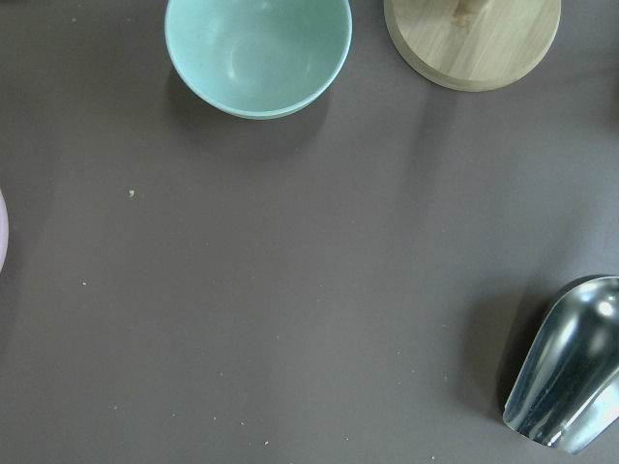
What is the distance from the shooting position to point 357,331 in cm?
36.4

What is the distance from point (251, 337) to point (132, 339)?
0.315 feet

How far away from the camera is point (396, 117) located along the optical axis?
0.378 metres

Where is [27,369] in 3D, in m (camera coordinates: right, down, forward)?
(-0.226, 0.111, 0.355)

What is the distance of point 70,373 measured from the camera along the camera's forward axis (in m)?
0.356

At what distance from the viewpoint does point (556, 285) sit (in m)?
0.371

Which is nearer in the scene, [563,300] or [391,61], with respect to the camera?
[563,300]

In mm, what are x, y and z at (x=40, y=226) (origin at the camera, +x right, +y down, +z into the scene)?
(-220, -3, 364)

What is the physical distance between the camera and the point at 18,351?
0.356 meters

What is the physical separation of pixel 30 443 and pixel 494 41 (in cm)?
49.7

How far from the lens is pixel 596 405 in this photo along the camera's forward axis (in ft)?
1.119

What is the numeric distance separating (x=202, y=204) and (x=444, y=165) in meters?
0.204

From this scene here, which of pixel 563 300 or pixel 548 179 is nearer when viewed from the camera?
pixel 563 300

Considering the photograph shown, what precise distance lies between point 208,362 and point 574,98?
0.380 metres

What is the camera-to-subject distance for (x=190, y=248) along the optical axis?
36.5 cm

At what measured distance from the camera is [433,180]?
375mm

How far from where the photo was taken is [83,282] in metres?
0.362

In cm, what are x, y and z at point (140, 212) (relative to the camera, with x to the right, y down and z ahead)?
(-13.9, -1.5, 36.7)

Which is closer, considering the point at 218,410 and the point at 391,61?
the point at 218,410

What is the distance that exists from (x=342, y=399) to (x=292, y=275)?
0.107m

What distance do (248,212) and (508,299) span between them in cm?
22.6
